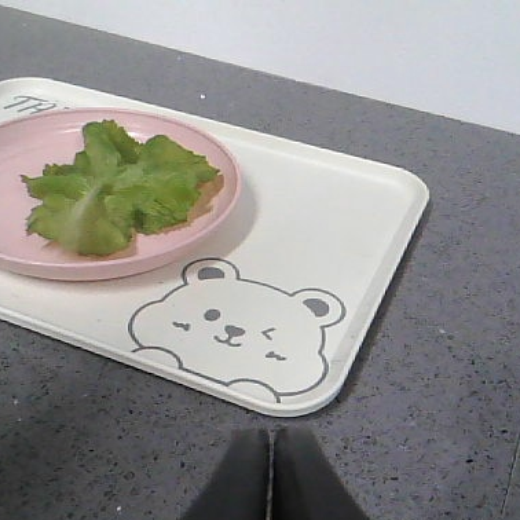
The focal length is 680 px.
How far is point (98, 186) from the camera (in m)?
0.438
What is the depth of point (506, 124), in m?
0.624
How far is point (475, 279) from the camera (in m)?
0.449
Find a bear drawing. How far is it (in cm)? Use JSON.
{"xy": [251, 336], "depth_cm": 38.6}
